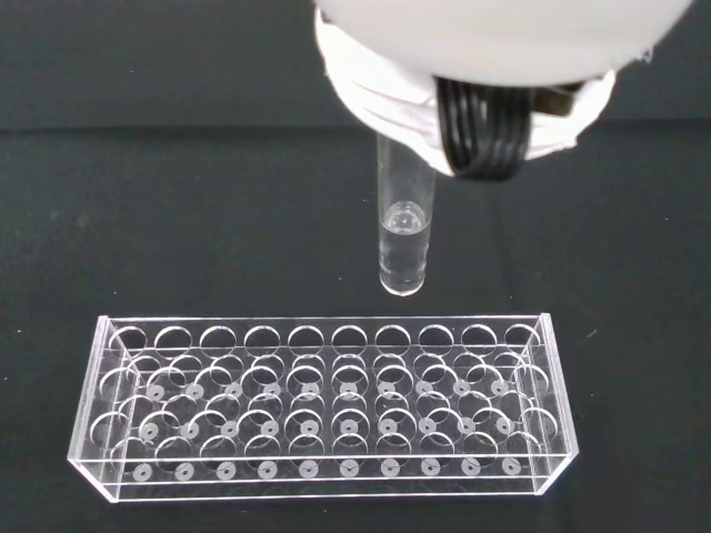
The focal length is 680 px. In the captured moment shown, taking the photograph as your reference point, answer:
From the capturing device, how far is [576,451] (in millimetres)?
370

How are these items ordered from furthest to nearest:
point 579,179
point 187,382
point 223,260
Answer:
point 579,179 → point 223,260 → point 187,382

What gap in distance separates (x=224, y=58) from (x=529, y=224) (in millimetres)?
314

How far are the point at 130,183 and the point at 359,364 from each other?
9.40 inches

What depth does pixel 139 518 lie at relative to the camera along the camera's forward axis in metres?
0.397

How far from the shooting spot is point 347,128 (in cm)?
58.6

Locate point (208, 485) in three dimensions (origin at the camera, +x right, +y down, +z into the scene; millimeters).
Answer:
(-90, 130, 407)

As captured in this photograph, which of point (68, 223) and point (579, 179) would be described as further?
point (579, 179)

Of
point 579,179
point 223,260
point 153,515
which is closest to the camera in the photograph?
point 153,515

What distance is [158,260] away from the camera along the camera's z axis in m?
0.499

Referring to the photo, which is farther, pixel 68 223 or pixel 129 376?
pixel 68 223

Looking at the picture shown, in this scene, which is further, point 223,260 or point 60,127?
point 60,127

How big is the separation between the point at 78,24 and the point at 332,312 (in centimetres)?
39.1

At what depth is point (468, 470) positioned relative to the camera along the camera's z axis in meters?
0.419

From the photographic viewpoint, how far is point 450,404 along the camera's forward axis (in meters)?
0.440

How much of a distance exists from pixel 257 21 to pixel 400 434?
1.408 feet

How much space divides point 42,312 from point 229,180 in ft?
0.556

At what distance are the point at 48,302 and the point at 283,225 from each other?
17.4 cm

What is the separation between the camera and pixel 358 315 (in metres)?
0.481

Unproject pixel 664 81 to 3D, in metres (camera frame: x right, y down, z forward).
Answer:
(0.274, -0.167, 0.613)

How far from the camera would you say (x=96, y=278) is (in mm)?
488

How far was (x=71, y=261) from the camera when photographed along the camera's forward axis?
495 millimetres

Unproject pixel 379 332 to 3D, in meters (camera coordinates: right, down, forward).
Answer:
(0.014, 0.045, 0.468)
